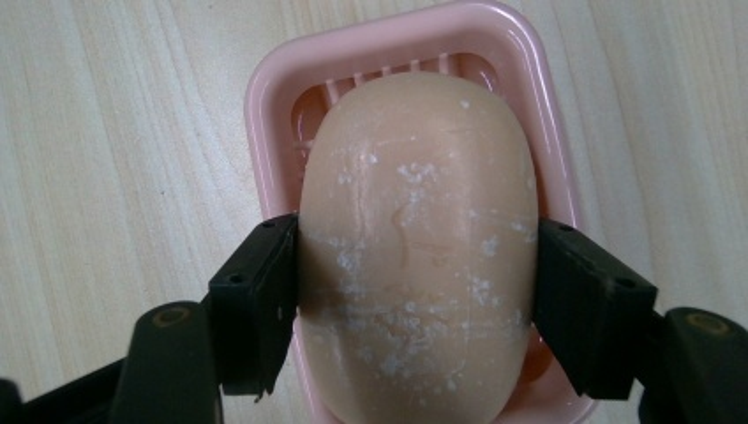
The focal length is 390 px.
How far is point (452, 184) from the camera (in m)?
0.07
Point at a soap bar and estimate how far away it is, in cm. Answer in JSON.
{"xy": [418, 211], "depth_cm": 7.2}
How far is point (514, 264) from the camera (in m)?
0.08
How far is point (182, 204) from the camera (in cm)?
14.3
